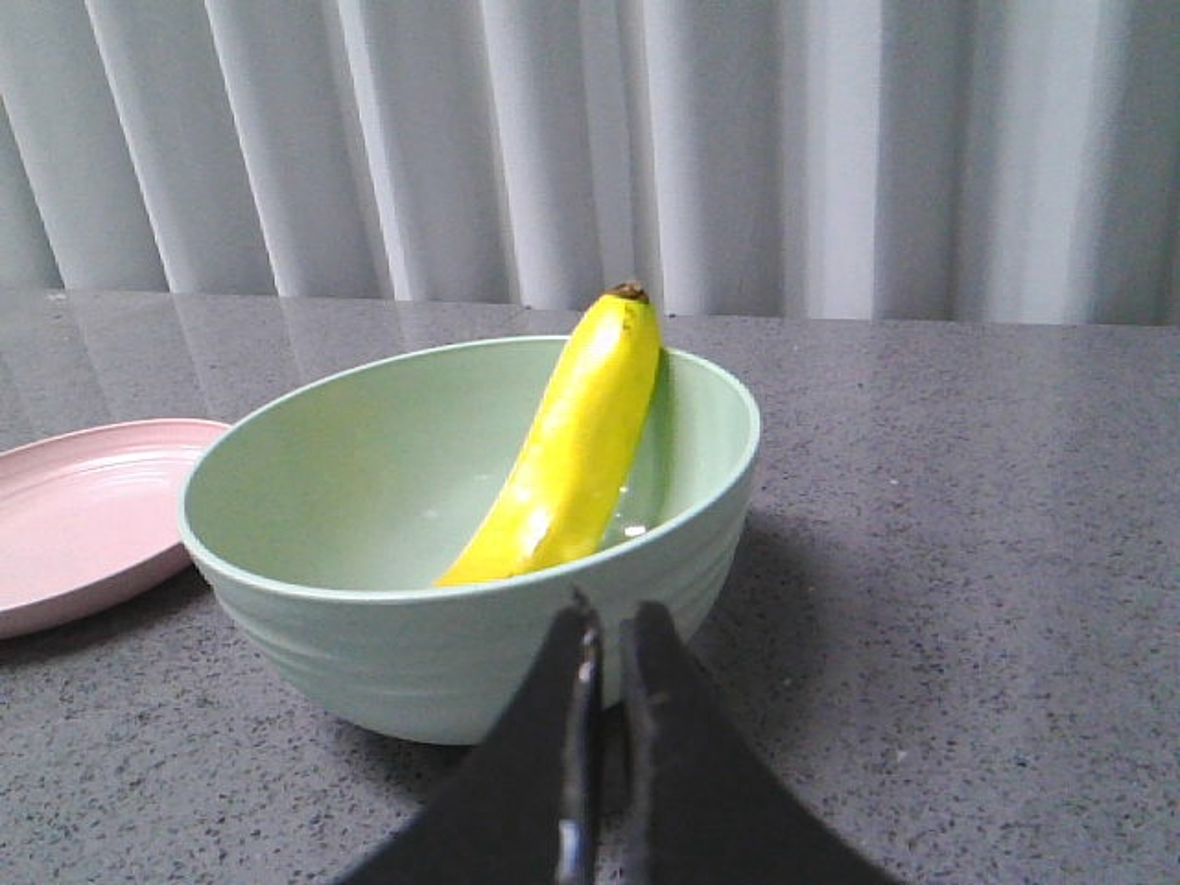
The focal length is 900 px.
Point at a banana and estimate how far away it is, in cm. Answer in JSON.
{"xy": [550, 511], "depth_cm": 33.1}
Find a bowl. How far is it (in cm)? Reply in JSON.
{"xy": [329, 506], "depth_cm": 37.2}
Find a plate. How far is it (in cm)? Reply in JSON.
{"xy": [87, 496], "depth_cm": 50.3}
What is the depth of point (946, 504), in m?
0.418
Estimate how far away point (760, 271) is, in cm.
69.9
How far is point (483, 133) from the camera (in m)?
0.742
